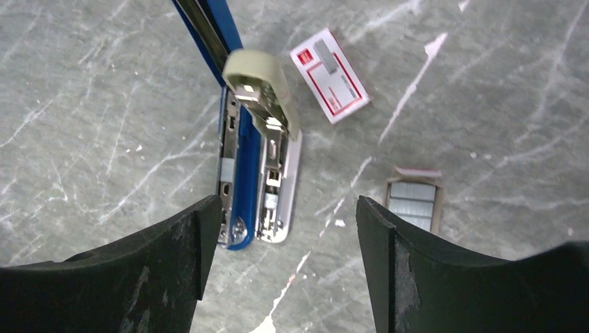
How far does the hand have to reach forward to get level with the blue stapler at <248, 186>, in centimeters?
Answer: around 7.6 centimeters
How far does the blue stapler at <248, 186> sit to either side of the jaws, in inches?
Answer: left 1.6 inches
